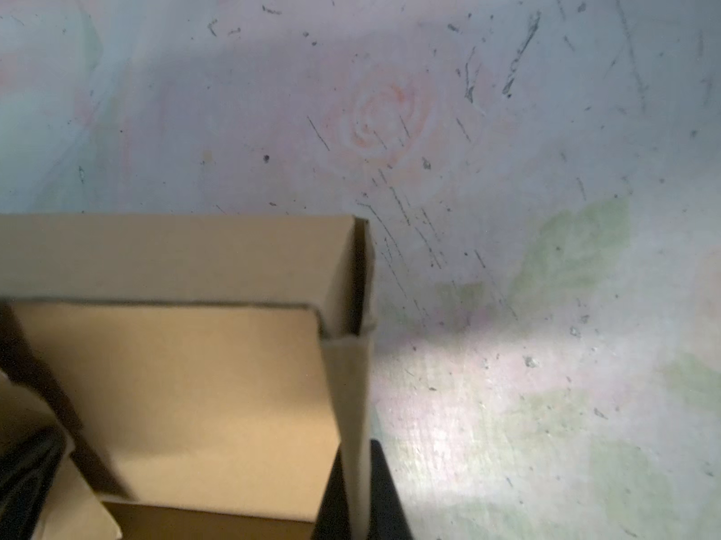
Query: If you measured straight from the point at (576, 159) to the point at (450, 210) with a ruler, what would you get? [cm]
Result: 4.8 cm
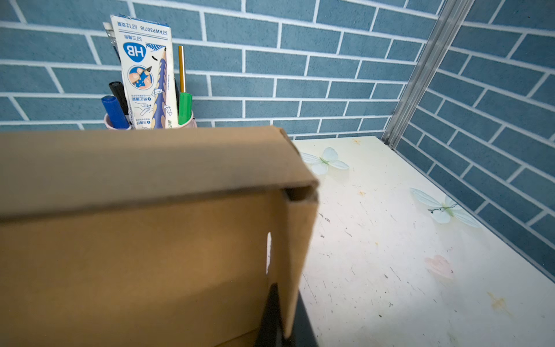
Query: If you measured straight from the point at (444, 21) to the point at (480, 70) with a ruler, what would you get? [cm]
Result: 12.7 cm
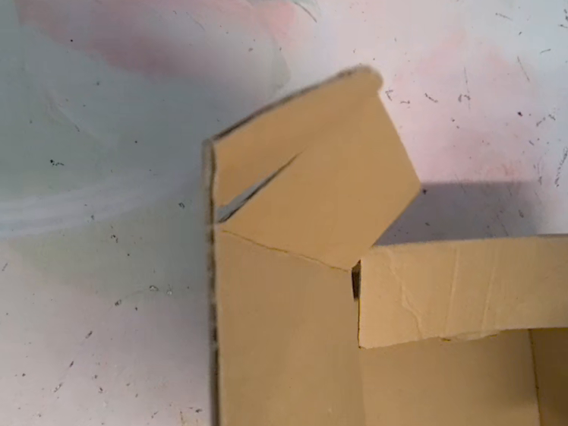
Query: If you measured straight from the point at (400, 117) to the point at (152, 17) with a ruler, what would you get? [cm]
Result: 17.0 cm
